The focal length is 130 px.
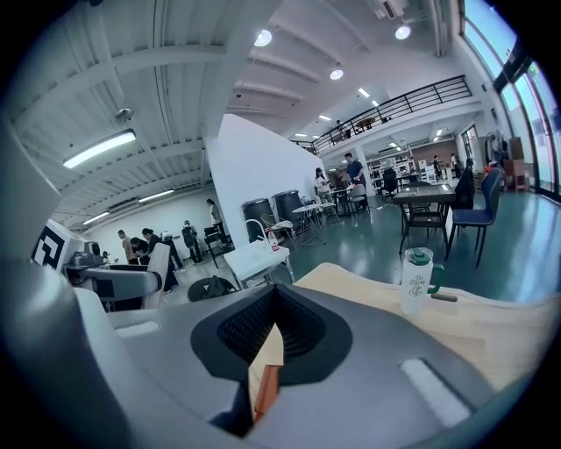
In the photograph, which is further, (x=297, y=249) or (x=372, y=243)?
(x=297, y=249)

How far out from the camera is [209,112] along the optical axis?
4.427ft

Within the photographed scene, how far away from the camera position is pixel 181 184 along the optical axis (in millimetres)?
3764

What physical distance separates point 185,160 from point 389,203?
5691 millimetres

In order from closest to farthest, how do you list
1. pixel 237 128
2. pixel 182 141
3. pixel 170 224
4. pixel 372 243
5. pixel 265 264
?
pixel 265 264 → pixel 372 243 → pixel 182 141 → pixel 237 128 → pixel 170 224

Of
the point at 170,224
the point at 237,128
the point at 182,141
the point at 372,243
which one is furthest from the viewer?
the point at 170,224

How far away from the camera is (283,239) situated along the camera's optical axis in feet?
9.55

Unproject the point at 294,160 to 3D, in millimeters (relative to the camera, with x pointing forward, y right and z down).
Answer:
(3941, 489, -1922)

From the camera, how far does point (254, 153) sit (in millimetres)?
2984

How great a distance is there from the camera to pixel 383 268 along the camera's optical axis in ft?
3.71

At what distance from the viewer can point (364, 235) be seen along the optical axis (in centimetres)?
199.5

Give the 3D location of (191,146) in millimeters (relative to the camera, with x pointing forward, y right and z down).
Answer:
(2116, -1723, -1473)

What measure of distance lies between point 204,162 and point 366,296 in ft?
12.03

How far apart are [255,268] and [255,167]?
256.7 centimetres

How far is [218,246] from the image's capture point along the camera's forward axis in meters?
3.81

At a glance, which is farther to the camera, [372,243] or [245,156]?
[245,156]

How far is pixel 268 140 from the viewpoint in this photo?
3376 millimetres

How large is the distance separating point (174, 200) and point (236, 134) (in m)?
3.29

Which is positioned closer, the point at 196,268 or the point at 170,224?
the point at 196,268

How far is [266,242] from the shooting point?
1274mm

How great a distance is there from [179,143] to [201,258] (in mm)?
3678

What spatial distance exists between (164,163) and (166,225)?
2.45 meters

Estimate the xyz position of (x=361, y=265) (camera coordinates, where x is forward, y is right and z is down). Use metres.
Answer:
(1.330, 0.936, 0.505)
